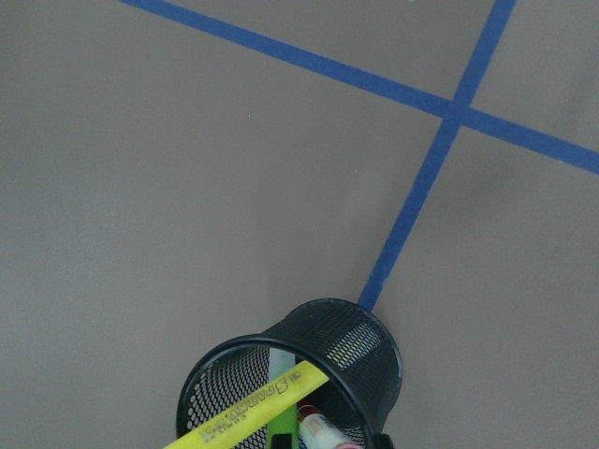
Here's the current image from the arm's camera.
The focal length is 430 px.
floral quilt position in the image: not visible
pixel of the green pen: (281,427)
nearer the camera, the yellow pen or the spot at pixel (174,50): yellow pen
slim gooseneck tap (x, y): can't see any slim gooseneck tap
